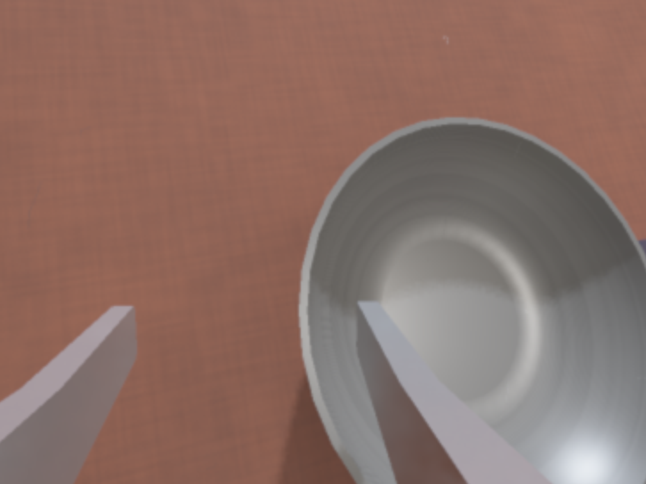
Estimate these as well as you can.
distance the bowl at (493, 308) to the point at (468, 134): 8 cm
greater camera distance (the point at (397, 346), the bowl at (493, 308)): the bowl at (493, 308)
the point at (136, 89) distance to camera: 21 cm
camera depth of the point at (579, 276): 25 cm
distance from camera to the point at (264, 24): 23 cm
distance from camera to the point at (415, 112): 26 cm
